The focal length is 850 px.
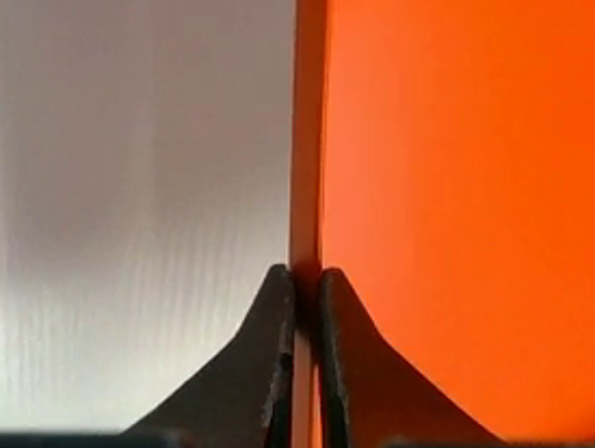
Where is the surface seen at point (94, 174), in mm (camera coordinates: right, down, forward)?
(-53, -13, 222)

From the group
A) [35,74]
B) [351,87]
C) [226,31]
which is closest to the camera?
[351,87]

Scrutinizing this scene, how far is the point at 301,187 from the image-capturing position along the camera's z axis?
13.7cm

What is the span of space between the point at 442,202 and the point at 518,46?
37mm

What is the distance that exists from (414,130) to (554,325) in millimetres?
79

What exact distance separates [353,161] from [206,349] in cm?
12.8

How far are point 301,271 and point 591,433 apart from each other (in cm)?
14.4

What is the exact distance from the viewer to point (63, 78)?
20.7 centimetres

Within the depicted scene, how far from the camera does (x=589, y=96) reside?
0.637 feet

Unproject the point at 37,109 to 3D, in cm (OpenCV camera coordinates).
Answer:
(-6.2, -2.8, 20.4)

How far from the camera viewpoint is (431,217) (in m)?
0.180

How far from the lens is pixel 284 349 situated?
0.340ft

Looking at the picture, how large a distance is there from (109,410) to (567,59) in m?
0.160

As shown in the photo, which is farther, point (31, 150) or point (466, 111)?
point (31, 150)

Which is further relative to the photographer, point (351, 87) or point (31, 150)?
point (31, 150)

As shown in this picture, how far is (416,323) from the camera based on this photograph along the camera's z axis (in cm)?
18.7

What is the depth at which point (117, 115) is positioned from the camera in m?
0.221

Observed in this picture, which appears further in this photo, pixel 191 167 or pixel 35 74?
pixel 191 167

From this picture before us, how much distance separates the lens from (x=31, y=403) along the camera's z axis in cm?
23.0

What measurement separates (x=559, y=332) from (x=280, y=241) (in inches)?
3.89

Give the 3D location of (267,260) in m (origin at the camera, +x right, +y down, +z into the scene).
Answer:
(-0.010, 0.012, 0.280)

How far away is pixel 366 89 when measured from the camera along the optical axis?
0.158m

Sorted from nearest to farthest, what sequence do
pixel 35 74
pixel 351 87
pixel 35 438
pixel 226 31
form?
pixel 35 438 → pixel 351 87 → pixel 35 74 → pixel 226 31
